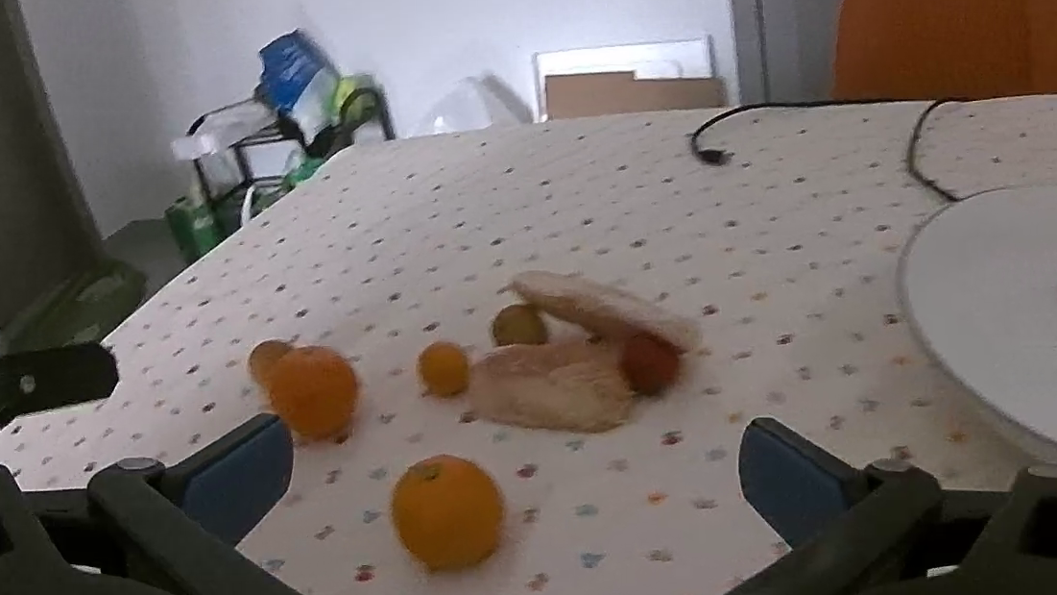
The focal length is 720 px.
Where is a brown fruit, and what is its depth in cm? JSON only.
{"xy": [649, 362], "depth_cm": 28.8}
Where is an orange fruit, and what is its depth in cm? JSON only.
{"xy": [446, 506], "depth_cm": 22.3}
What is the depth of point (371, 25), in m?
1.952
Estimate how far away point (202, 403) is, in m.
0.350
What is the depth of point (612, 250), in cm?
40.8
